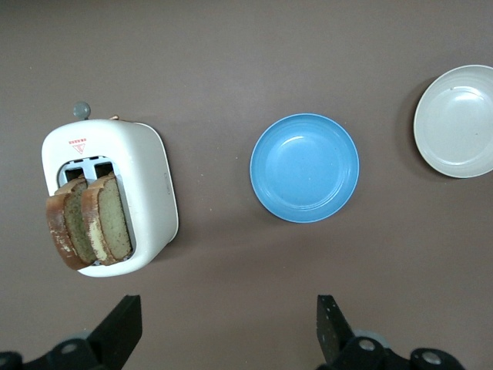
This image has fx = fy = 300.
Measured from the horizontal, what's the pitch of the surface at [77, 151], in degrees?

7°

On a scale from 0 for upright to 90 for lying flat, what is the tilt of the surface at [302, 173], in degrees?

89°

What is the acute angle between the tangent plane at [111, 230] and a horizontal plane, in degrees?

85°

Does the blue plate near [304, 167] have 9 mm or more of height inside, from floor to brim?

Yes

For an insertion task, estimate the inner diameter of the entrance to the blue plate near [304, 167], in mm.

187 mm

